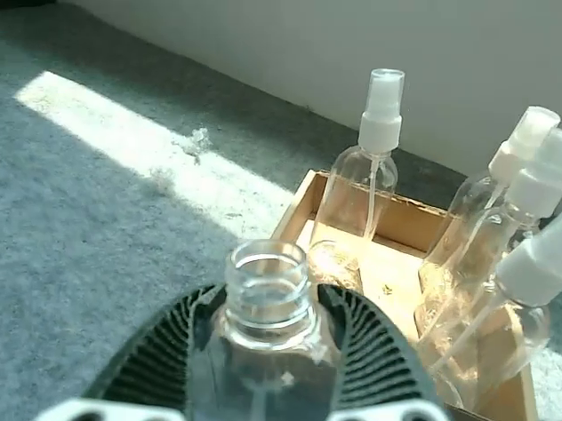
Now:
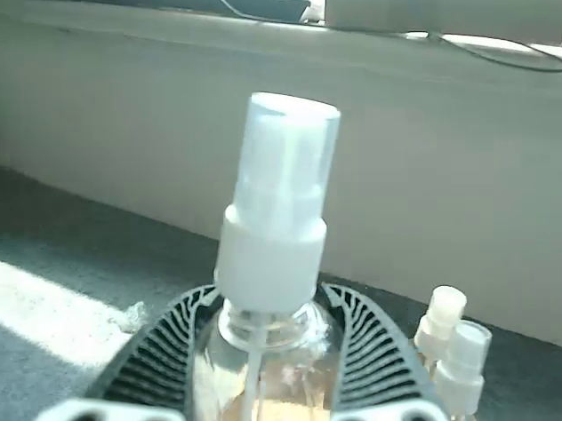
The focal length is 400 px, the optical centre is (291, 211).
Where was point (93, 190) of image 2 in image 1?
[157, 35]
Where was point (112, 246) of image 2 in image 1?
[175, 85]
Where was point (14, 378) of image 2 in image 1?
[86, 170]
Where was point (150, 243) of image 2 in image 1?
[212, 89]
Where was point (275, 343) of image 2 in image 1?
moved
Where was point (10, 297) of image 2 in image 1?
[80, 109]
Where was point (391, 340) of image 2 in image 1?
on the gripper
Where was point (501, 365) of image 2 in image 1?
hidden
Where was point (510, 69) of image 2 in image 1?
out of view
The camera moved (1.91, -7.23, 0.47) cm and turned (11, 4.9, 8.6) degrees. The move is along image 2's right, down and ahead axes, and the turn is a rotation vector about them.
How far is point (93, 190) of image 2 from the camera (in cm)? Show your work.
In image 1: (157, 35)
Lens distortion: small
With the camera's turn undone = (157, 35) rotated by (-11, -4.9, -8.6) degrees = (108, 139)
Shift in y = 139 - 190 = -51 px
Pixels from centre = 139 - 211 = -72 px
Depth = (focal length * move down - pixels from centre * move ahead) / shift = (400 * (-7.23) - (-72) * 0.47) / (-51) = (-2892 - (-33.84)) / (-51) = -2858.16 / (-51) = 56.0 cm
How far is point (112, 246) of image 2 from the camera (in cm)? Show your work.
In image 1: (175, 85)
Lens distortion: small
With the camera's turn undone = (175, 85) rotated by (-11, -4.9, -8.6) degrees = (130, 184)
Shift in y = 184 - 246 = -62 px
Pixels from centre = 184 - 211 = -27 px
Depth = (focal length * move down - pixels from centre * move ahead) / shift = (400 * (-7.23) - (-27) * 0.47) / (-62) = (-2892 - (-12.69)) / (-62) = -2879.31 / (-62) = 46.4 cm
